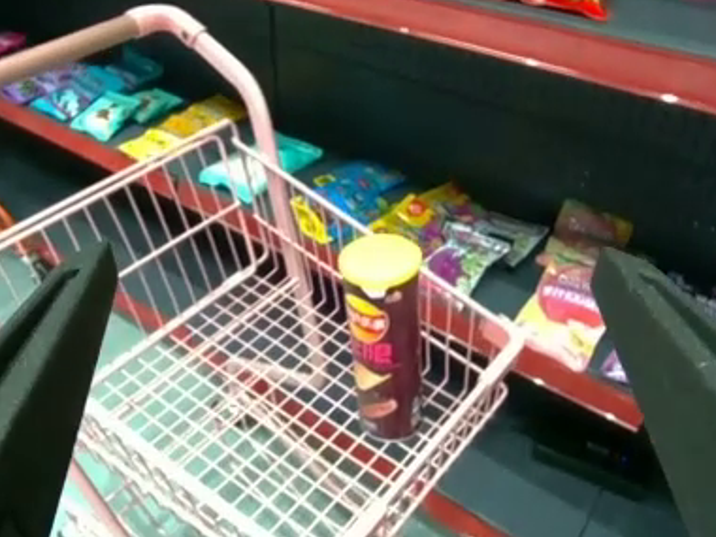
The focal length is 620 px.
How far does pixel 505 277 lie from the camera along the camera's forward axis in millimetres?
918

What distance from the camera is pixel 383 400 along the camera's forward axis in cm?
56.2

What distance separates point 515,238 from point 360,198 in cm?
24.9

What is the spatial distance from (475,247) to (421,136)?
0.835 feet

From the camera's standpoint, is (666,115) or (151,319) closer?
(666,115)

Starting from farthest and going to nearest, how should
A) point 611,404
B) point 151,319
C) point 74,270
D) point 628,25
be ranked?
1. point 151,319
2. point 611,404
3. point 628,25
4. point 74,270

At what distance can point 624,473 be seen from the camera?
1.065 metres

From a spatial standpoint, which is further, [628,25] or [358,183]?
[358,183]

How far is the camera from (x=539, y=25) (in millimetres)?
598

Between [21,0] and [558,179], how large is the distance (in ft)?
4.215

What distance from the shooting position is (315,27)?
3.466 feet

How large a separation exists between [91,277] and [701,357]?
0.097m

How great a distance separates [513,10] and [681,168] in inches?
16.16

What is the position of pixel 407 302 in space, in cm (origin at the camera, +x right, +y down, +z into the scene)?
(4.1, 2.8, 49.7)

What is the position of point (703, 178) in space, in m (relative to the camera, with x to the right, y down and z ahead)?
(0.469, -0.122, 0.870)

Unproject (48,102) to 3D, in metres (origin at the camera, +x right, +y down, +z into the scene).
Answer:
(-0.624, -0.334, 1.207)

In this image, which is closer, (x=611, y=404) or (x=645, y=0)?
(x=645, y=0)

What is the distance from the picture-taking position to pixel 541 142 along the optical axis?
96.0 centimetres

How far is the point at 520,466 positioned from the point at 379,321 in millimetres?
726

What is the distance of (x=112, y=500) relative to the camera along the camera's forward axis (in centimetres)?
110.0

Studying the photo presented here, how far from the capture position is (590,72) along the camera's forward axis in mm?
581

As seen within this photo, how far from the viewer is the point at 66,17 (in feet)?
4.463

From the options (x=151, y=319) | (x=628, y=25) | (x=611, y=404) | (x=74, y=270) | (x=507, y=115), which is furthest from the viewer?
(x=151, y=319)
